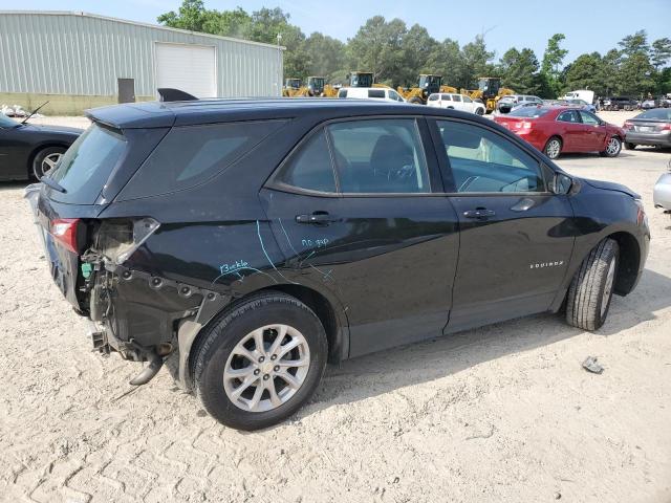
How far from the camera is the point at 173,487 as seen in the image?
261 cm

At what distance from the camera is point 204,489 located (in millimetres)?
2607

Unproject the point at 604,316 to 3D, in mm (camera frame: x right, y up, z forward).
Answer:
(2184, -532, 4496)

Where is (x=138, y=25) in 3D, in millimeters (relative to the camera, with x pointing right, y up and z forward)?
(-11157, 12824, 31422)

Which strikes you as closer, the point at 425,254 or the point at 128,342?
the point at 128,342

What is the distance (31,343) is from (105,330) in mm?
1449

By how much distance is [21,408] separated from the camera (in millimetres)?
3166

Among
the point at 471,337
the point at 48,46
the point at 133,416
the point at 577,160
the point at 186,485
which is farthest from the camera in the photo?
the point at 48,46

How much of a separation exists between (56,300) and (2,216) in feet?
12.5

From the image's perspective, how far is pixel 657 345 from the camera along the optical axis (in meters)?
4.29

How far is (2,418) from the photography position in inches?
121

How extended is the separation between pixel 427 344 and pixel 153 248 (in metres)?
2.31

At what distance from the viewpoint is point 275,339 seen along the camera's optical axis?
2990mm

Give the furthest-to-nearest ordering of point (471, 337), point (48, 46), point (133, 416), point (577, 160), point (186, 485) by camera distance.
point (48, 46)
point (577, 160)
point (471, 337)
point (133, 416)
point (186, 485)

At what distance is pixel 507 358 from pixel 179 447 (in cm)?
233

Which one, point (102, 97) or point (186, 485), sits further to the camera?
point (102, 97)

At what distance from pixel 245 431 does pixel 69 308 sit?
2.27 m

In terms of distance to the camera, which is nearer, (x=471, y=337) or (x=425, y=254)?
(x=425, y=254)

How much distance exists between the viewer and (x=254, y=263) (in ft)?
9.20

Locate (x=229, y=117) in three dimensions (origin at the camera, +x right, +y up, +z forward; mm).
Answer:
(-561, 705, 2920)

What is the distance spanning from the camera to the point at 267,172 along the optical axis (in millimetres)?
2924

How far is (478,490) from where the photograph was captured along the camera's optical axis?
8.81ft

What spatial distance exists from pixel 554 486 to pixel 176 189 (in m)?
2.37
